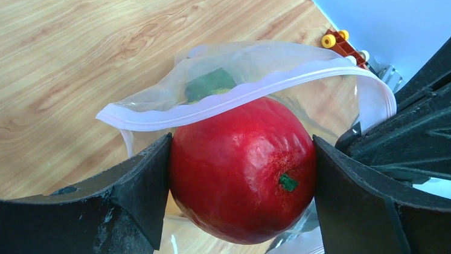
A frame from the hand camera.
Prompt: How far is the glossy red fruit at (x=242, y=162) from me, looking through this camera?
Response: Maybe 10.6cm.

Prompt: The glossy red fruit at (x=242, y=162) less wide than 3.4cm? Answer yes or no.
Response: No.

